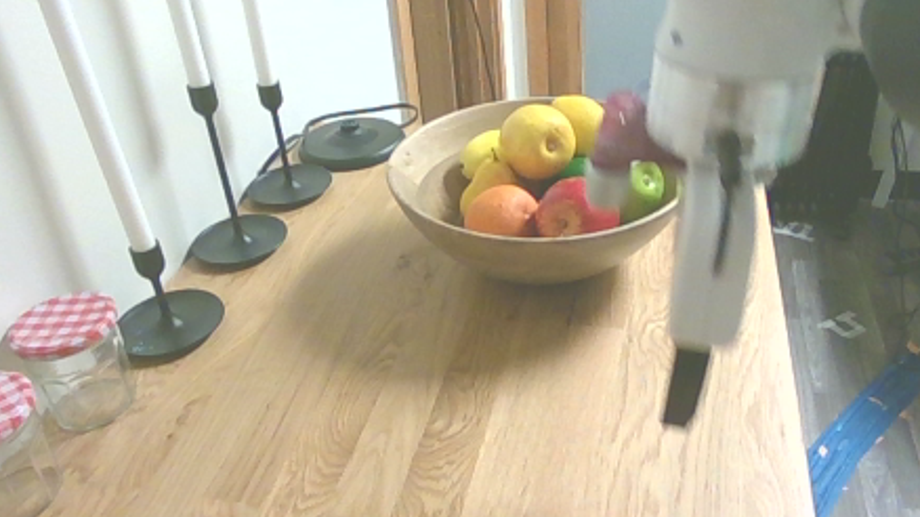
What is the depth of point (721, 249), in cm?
37.7
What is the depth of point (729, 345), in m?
0.405
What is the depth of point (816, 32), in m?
0.397
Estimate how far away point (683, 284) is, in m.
0.398
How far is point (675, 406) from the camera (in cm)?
49.6
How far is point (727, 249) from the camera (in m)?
0.383
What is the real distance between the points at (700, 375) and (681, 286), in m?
0.098
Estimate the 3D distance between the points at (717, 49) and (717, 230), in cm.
8.9
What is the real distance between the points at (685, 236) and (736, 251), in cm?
2.4
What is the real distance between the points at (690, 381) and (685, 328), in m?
0.085
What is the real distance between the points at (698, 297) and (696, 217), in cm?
3.9
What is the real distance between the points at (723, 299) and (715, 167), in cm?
7.0
